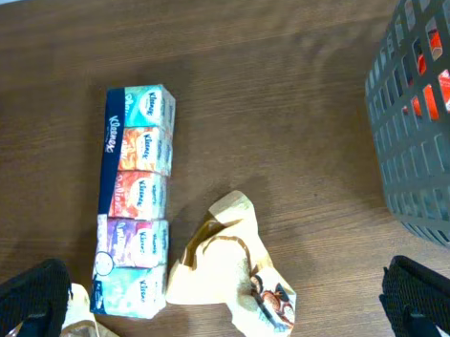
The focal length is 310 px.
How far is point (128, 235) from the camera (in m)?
0.344
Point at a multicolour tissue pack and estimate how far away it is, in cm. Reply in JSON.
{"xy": [129, 276], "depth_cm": 34.0}
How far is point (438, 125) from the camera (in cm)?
20.6
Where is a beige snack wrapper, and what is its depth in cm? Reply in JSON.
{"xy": [225, 273], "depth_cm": 35.5}
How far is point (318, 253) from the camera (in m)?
0.383
